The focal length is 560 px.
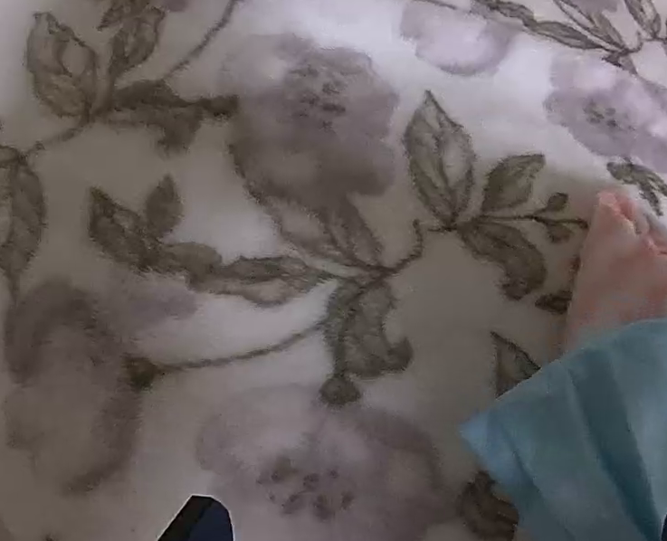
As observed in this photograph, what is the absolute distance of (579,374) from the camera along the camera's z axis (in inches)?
4.88

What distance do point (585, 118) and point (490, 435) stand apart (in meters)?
0.15

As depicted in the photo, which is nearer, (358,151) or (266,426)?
(266,426)

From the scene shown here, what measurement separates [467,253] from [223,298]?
0.08 meters

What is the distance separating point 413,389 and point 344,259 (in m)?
0.05

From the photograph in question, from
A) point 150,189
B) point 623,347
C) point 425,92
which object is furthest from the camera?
point 425,92

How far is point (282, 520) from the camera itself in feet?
0.49

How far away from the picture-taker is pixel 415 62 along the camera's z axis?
202 millimetres

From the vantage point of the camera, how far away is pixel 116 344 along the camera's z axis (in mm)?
155

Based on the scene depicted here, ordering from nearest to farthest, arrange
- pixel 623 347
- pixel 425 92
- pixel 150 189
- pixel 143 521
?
1. pixel 623 347
2. pixel 143 521
3. pixel 150 189
4. pixel 425 92

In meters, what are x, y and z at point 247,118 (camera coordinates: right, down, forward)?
(-0.030, -0.051, 0.183)

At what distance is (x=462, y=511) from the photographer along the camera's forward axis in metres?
0.16

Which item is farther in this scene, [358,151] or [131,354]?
[358,151]

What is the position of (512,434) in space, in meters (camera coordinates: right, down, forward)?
(0.045, 0.042, 0.132)

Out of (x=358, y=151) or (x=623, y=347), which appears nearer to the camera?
(x=623, y=347)

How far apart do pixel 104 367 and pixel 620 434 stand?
140 mm

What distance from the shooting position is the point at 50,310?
15.4 cm

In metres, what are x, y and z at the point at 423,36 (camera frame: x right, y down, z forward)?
(0.031, -0.091, 0.199)

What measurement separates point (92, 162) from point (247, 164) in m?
0.05

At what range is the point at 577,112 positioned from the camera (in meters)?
0.21

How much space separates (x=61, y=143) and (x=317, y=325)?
0.11m

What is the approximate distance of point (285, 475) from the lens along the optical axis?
15.3cm

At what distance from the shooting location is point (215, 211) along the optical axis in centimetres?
17.2
